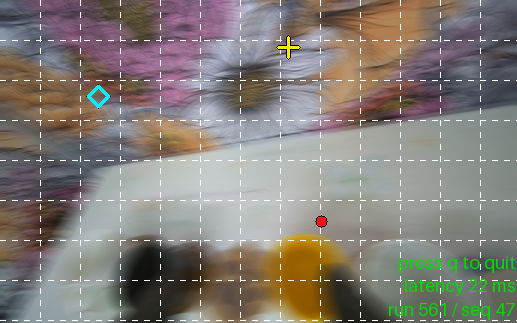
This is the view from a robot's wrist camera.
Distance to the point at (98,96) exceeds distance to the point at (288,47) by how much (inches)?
4.6 inches.
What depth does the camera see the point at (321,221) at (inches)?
12.7 inches.
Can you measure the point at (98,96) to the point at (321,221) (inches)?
21.6 inches.
